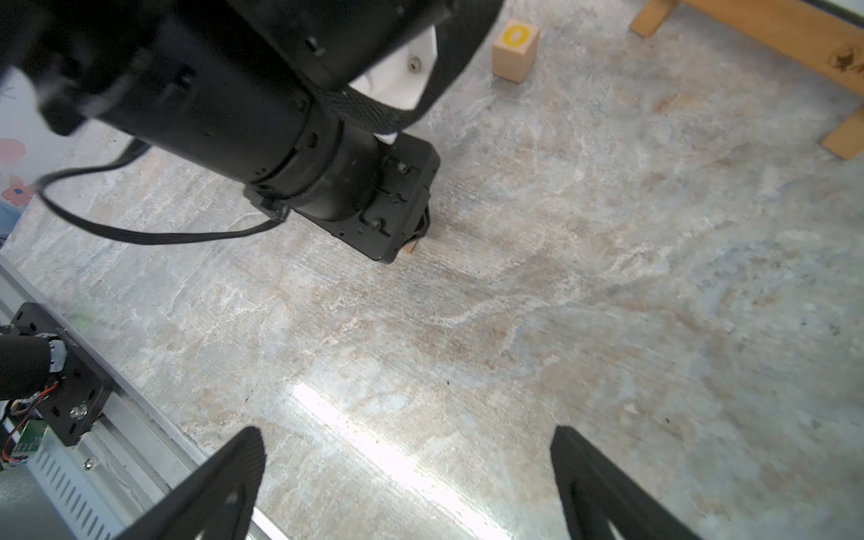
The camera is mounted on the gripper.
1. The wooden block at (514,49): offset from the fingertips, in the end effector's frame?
Right by 83 millimeters / up by 129 millimeters / forward by 244 millimeters.
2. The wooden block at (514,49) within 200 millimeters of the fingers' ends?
Nope.
